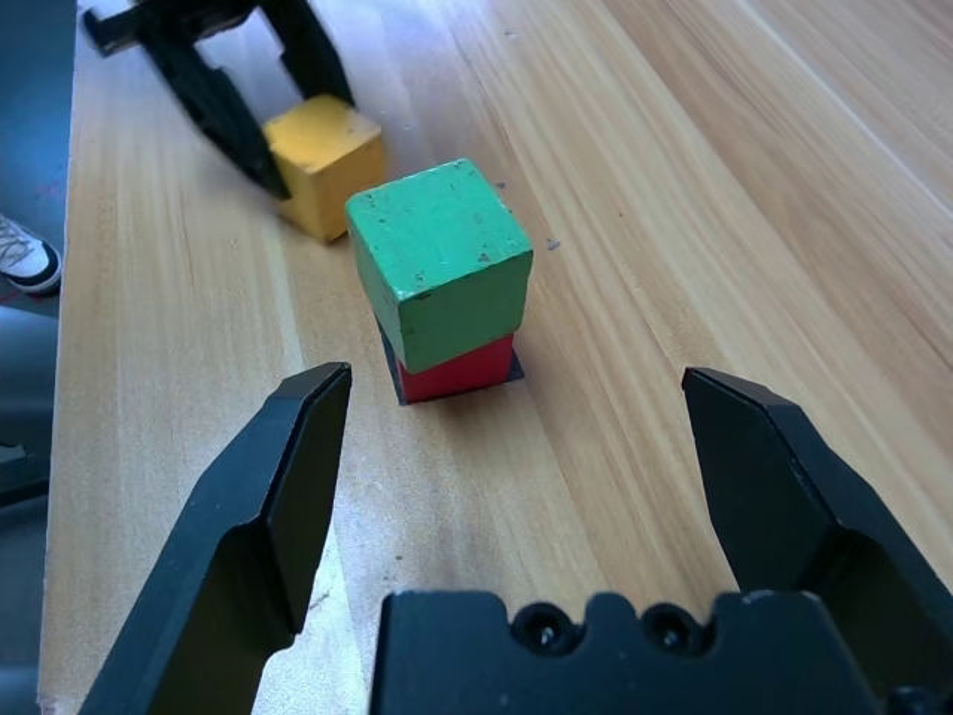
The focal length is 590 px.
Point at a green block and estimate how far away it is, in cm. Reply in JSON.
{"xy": [440, 261], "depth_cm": 15.4}
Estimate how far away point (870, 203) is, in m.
0.28
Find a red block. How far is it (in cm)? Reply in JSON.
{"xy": [454, 374], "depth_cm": 20.9}
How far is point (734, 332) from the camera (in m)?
0.24
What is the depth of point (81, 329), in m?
0.23
